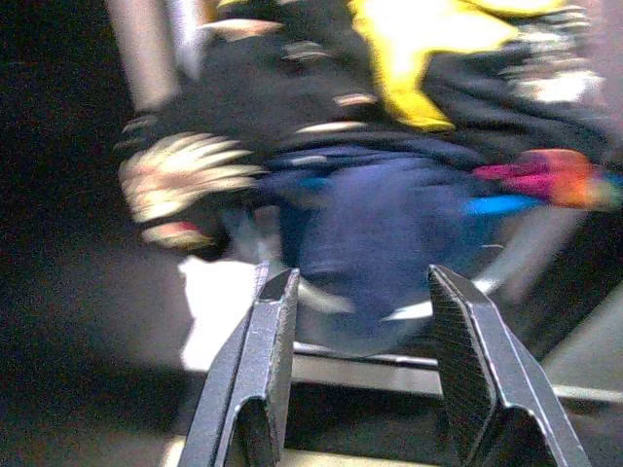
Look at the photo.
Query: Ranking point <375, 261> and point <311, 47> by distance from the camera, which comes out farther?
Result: Farther: point <311, 47>
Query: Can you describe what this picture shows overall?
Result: A blurry view looks past two dark gripper jaws toward a heap of clothes or fabric, mostly black and navy, with bright yellow at the top and a pink and orange patch on the right. The navy fabric hangs down in the middle over what looks like a pale or clear container, and the left side of the picture is very dark.
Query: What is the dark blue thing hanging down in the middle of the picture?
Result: A piece of navy fabric
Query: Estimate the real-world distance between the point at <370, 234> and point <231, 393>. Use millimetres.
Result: ~215 mm
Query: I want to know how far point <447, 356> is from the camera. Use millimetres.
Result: Depth: 91 mm.
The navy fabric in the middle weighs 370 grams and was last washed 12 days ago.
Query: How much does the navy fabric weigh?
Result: 370 grams
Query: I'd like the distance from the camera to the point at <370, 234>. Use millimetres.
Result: Estimated at 276 mm.
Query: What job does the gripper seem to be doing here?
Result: It seems to be handling or sorting a pile of clothes.
